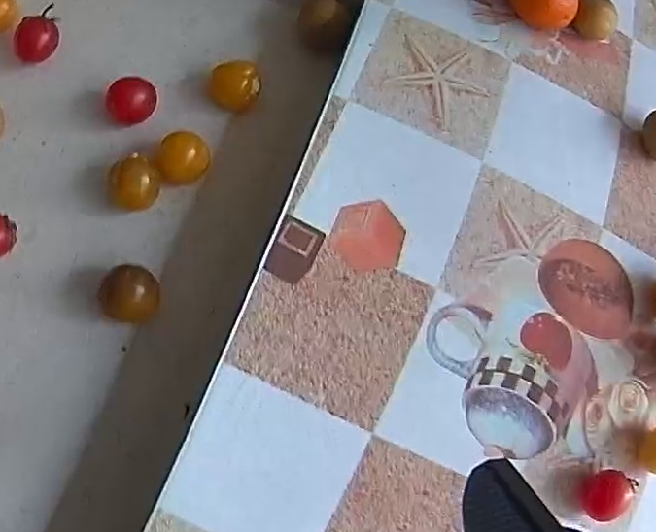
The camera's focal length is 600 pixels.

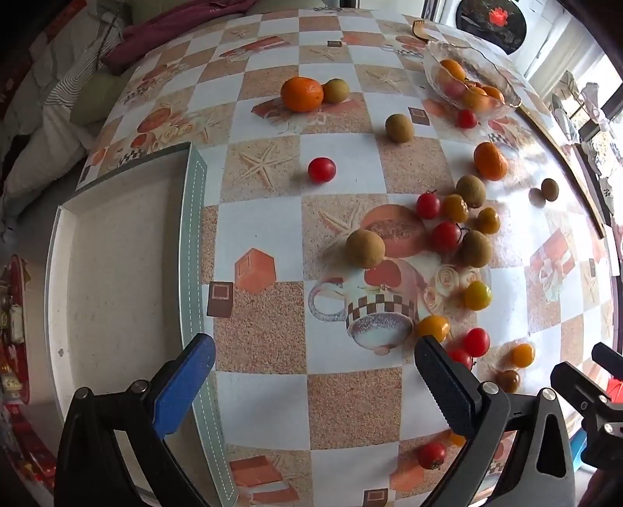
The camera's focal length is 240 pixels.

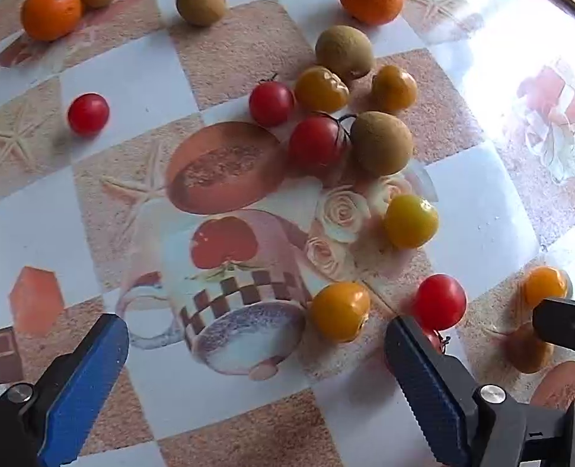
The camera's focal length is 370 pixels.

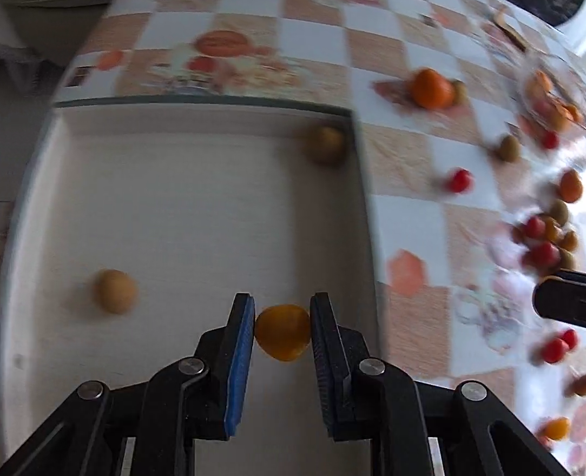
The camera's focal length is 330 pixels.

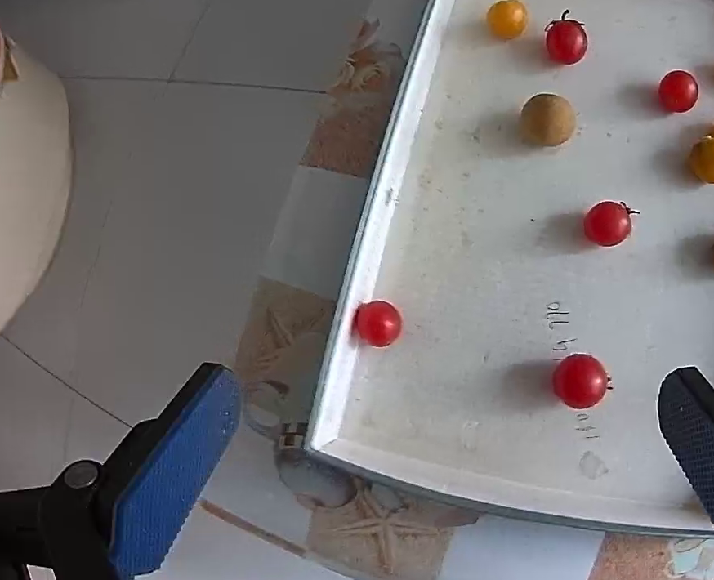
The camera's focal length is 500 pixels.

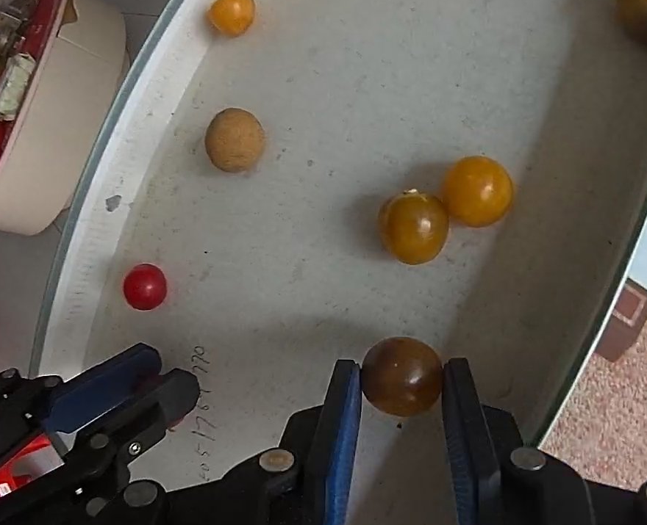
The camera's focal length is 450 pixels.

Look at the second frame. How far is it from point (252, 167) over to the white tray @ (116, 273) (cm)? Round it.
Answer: 16
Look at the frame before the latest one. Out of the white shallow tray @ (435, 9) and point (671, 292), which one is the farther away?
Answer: white shallow tray @ (435, 9)
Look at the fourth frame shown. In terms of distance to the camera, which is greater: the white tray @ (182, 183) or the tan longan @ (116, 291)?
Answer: white tray
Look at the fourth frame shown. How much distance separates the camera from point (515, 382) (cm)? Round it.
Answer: 20
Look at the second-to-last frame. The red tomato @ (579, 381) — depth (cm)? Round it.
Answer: 18
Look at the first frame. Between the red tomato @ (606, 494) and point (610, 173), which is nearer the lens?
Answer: red tomato @ (606, 494)
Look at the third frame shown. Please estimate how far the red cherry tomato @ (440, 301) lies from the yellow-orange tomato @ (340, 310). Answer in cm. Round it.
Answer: 4
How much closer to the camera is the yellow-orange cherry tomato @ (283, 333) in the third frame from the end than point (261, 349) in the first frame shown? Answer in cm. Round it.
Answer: 11
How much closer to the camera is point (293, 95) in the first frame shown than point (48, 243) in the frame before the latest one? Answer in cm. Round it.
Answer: 77
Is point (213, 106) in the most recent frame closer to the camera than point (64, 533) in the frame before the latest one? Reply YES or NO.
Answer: NO
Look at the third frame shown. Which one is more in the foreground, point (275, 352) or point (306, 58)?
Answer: point (275, 352)
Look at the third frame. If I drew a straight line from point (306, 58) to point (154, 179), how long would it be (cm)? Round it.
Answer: 10
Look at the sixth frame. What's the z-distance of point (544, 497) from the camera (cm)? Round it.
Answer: 6
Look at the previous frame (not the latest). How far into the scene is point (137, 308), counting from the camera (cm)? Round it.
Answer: 99
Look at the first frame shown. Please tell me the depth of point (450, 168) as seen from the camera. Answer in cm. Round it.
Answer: 26
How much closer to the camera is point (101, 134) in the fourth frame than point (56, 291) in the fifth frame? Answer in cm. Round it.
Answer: 87
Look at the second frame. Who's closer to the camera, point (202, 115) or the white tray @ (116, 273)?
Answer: white tray @ (116, 273)
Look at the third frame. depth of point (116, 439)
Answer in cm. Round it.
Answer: 12
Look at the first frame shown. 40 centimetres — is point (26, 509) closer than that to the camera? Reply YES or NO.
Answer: YES
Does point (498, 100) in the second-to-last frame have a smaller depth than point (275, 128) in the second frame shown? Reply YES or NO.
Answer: NO
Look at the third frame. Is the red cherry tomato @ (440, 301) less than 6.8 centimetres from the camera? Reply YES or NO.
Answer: NO
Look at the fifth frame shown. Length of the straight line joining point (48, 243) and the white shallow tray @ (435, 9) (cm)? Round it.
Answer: 112
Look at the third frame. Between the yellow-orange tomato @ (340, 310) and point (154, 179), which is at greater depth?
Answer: point (154, 179)
